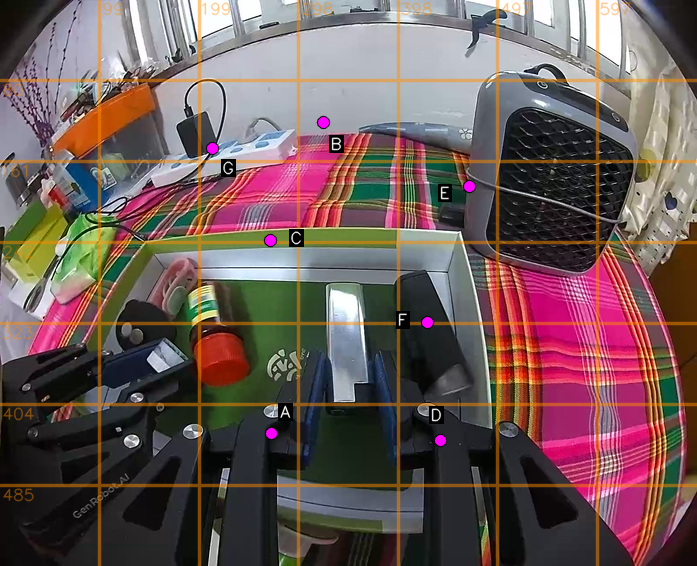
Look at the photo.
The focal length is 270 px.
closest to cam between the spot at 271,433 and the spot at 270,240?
The spot at 271,433
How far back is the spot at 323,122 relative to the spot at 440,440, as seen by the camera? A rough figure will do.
~39 cm
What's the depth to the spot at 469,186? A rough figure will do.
~15 cm
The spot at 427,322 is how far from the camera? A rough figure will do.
~12 cm
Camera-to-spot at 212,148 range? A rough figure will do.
~34 cm
